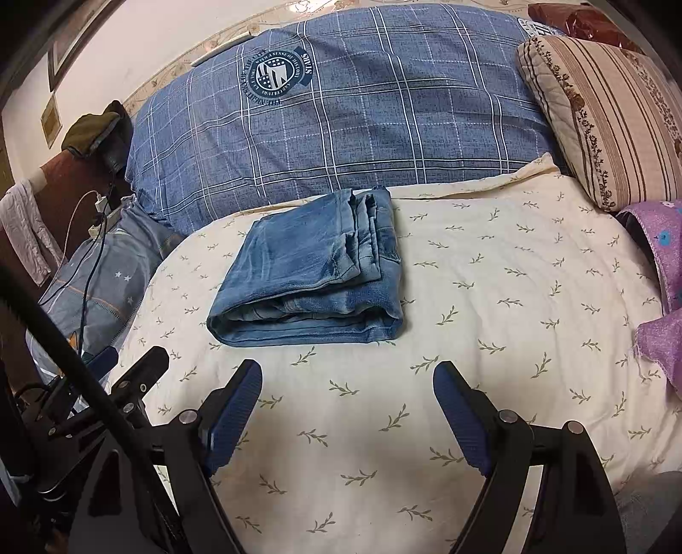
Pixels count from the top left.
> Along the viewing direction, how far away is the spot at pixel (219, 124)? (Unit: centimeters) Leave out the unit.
43.6
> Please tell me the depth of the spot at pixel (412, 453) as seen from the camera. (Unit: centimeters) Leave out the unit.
16.4
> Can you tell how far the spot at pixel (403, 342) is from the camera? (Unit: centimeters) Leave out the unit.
23.2
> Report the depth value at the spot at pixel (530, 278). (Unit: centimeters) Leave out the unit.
24.2
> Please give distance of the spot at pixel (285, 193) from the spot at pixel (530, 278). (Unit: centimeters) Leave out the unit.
44.1
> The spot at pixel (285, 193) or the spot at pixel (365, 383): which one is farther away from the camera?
spot at pixel (285, 193)
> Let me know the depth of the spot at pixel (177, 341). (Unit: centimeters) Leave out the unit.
29.8
